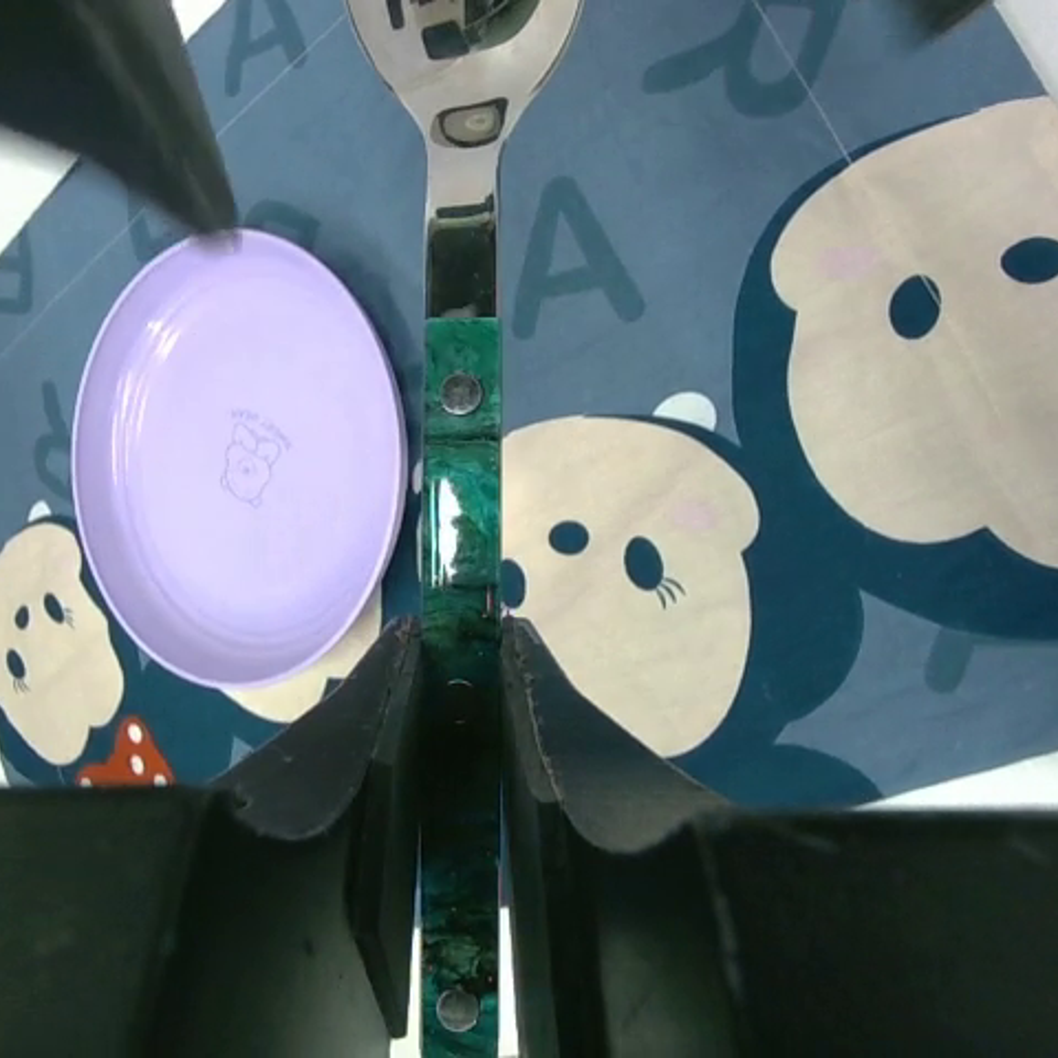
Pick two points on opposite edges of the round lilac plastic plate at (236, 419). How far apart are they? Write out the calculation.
Actual size ≈ 19.8 cm
Opposite edges: (239, 234), (239, 686)
Size in the image = 686 − 234 = 452 px
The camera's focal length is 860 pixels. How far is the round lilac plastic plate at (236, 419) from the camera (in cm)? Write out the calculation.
Depth = focal length × actual size / size in the image = 860 × 19.8 / 452 = 37.7 cm
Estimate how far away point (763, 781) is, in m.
0.290
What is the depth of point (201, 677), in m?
0.384
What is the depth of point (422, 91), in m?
0.142
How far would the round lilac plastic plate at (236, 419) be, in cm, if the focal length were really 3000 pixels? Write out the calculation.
Depth = focal length × actual size / size in the image = 3000 × 19.8 / 452 = 131.4 cm
